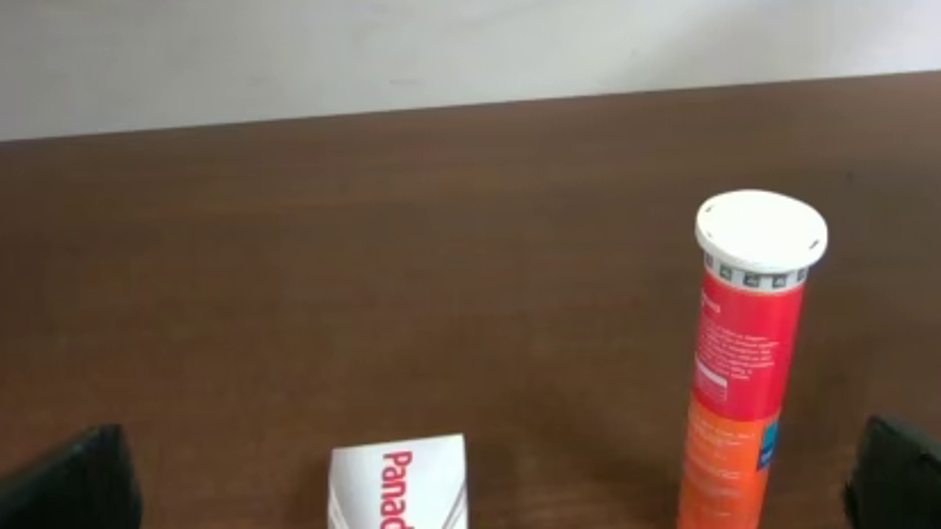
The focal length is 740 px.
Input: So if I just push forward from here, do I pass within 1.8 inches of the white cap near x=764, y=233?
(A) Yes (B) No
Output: B
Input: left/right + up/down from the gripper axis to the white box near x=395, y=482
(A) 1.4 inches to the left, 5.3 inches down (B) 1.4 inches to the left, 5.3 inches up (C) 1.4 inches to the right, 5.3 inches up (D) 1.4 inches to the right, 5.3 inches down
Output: A
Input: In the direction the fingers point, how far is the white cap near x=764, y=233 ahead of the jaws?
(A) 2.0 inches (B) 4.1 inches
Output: B
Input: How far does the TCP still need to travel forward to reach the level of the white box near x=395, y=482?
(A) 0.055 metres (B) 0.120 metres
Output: B
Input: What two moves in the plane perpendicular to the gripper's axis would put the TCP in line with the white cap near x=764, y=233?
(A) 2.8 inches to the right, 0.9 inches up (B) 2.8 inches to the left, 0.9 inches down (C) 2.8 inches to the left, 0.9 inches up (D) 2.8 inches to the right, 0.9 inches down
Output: D
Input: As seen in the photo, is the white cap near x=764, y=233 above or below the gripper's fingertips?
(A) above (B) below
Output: A
